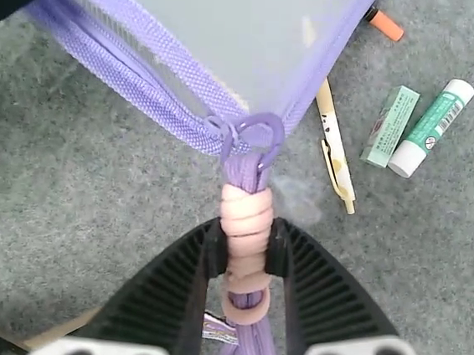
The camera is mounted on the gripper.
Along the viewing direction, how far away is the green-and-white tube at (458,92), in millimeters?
Close to 286 millimeters.
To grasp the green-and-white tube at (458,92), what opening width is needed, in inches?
My estimate is 0.8 inches.
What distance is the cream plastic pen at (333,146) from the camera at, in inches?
The depth is 11.0 inches.
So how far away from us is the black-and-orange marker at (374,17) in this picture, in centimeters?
I'd estimate 27.6 centimeters.
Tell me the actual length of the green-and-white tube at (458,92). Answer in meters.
Approximately 0.086 meters.
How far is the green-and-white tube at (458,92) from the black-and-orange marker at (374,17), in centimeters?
I'd say 8.5 centimeters.
